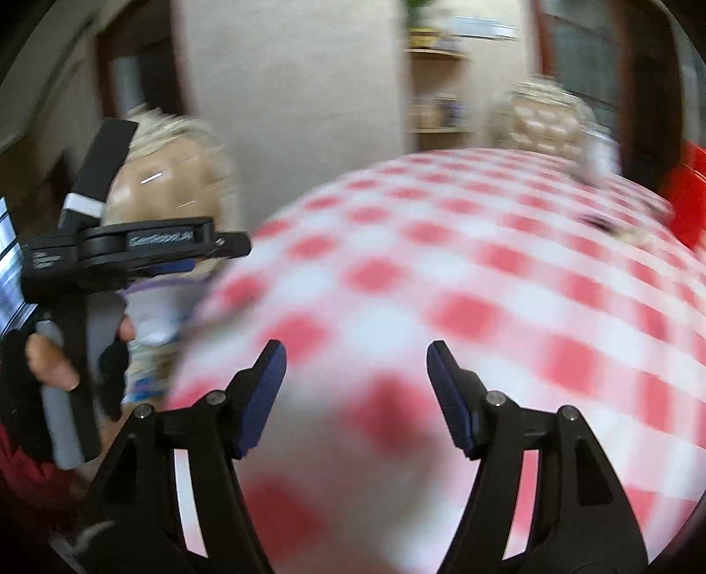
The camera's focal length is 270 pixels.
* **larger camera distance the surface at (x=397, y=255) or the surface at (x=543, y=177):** The surface at (x=543, y=177).
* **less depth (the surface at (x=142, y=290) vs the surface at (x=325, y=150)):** The surface at (x=142, y=290).
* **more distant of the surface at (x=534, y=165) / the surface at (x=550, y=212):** The surface at (x=534, y=165).
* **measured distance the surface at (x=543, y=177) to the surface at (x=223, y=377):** 68 centimetres.
